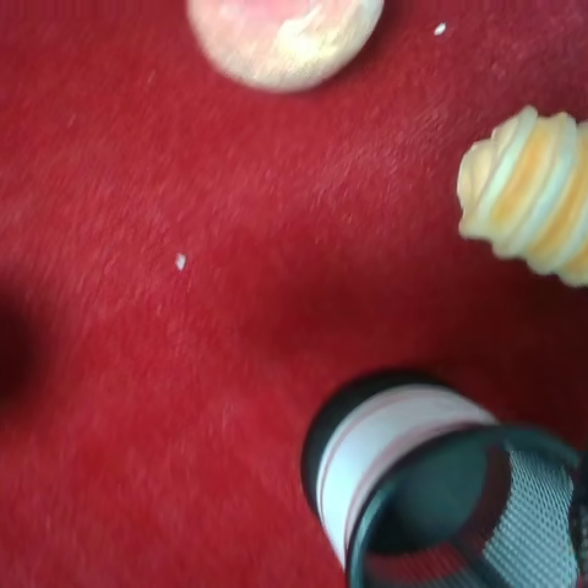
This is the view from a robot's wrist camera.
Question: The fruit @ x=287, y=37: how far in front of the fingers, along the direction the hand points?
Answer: The fruit @ x=287, y=37: 159 millimetres.

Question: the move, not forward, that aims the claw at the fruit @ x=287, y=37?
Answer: 10 millimetres right and 59 millimetres up, then it's aligned.

